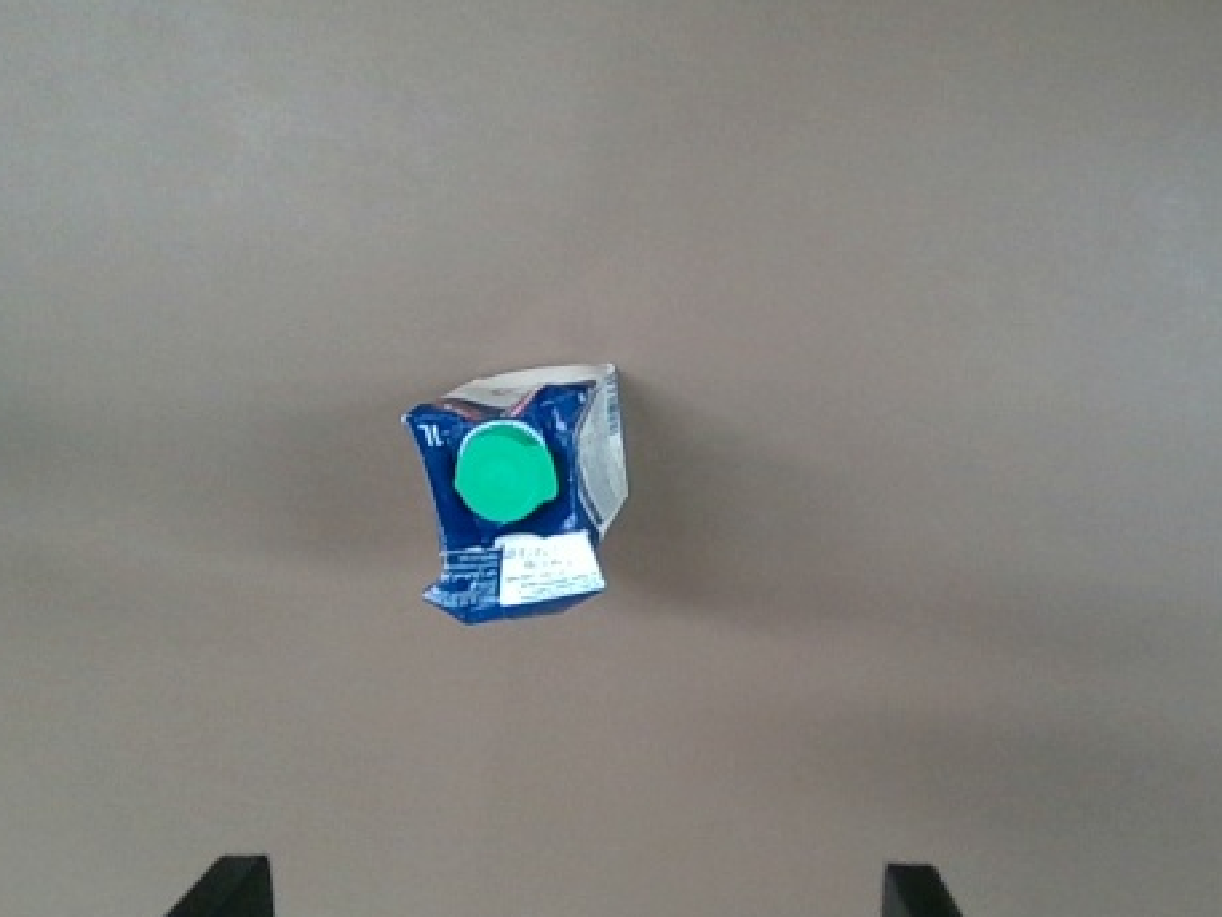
Compared to 2.3 cm, is the green cap wider?

Yes.

What distance is the green cap from the camera at? No need to be exact. Answer in a sentence.

The green cap is at a depth of 35 cm.

